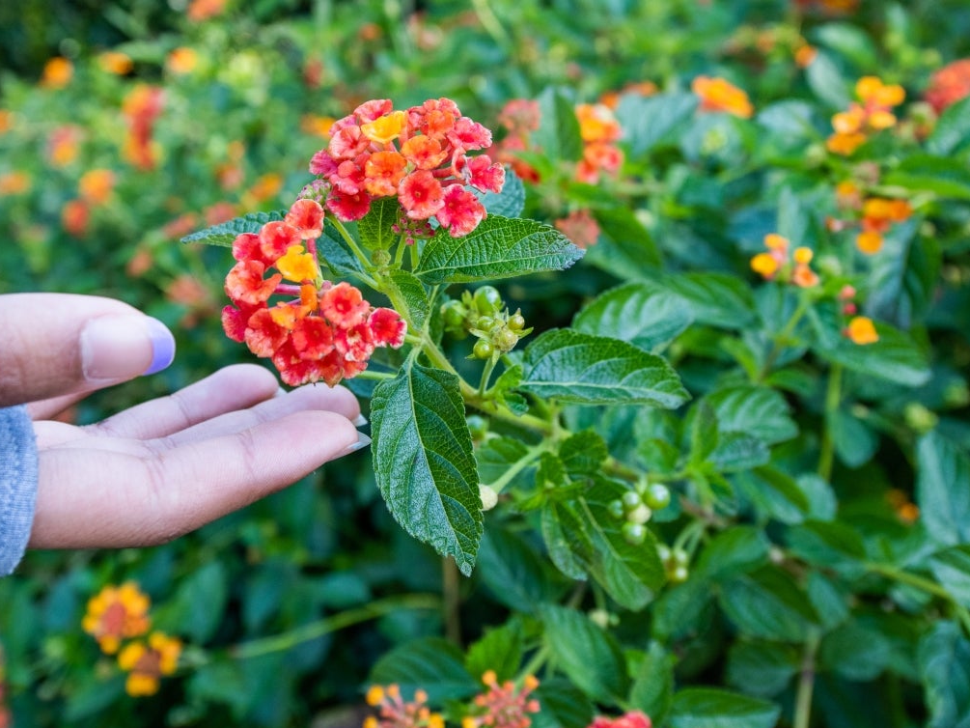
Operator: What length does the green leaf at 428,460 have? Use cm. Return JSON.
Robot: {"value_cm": 5.5}
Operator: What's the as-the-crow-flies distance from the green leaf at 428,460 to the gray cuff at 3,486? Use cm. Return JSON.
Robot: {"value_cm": 12.1}
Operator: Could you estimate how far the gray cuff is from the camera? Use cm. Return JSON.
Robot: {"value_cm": 32.9}
